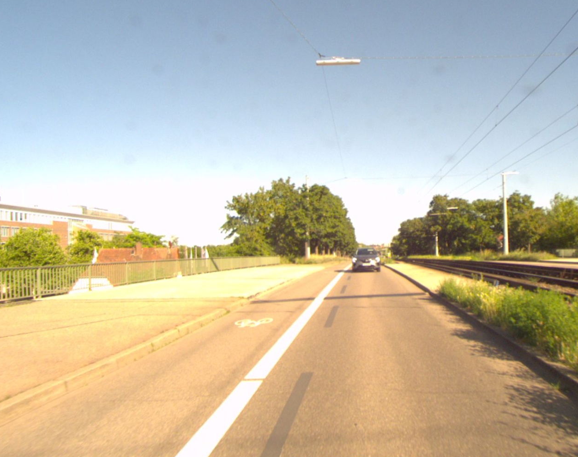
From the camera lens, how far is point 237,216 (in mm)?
57735

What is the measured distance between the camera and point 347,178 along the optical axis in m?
38.9

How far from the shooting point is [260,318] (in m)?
10.6

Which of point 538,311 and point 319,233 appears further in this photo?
point 319,233

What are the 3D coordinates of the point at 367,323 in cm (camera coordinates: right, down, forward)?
(175, 201, 874)

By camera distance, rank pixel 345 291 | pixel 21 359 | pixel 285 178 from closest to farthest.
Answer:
pixel 21 359, pixel 345 291, pixel 285 178

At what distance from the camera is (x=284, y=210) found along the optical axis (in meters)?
57.4

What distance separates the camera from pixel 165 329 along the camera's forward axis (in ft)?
29.6

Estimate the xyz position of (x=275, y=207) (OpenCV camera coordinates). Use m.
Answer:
(-1.06, -2.81, 57.20)

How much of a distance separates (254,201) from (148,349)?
48245 mm

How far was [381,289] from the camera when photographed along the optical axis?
606 inches

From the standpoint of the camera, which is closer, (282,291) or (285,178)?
(282,291)

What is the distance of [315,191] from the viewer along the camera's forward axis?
62.5 m

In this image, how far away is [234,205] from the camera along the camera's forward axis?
57.2 m

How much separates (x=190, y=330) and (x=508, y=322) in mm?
6141

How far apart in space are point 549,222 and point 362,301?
48578 millimetres

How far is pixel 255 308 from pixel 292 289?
5.04 m

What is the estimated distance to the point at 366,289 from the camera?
1567cm

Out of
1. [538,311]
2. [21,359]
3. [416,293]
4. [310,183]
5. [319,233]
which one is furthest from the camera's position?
[319,233]

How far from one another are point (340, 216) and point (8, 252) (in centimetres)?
5505

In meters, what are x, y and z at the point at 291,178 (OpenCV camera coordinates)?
(1.20, -7.57, 64.57)

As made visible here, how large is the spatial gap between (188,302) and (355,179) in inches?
1173

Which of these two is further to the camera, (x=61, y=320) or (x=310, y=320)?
(x=61, y=320)
